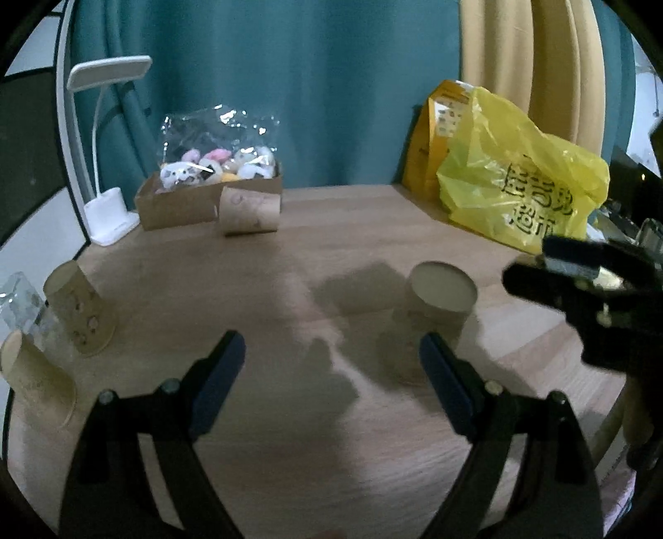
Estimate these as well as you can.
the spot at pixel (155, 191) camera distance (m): 0.320
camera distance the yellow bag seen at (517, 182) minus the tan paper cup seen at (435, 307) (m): 0.183
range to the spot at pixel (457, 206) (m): 0.370
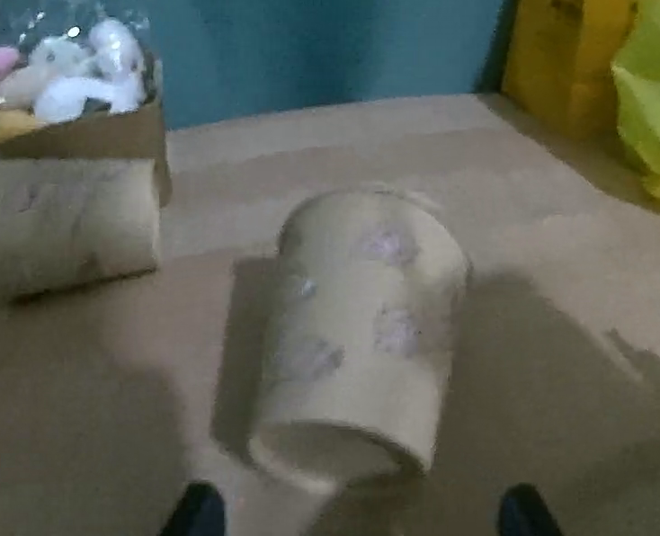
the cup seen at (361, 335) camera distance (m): 0.144
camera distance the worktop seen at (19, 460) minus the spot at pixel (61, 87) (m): -0.106
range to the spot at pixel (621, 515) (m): 0.154
